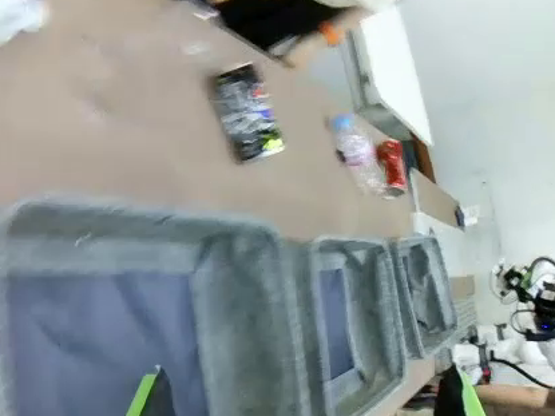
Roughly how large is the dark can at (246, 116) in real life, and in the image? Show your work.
Physical size ≈ 10.6 cm
Opposite edges: (229, 71), (261, 157)
Apparent size = sqrt((261 - 229)^2 + (157 - 71)^2) = 92 px
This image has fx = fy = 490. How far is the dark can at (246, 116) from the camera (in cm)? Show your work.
Distance = focal length * physical size / apparent size = 490 * 10.6 / 92 = 56.5 cm
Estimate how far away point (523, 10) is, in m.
2.208
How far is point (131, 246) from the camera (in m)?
0.389
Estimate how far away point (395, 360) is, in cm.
72.5
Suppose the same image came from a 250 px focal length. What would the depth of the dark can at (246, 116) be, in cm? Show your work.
Distance = focal length * physical size / apparent size = 250 * 10.6 / 92 = 28.8 cm
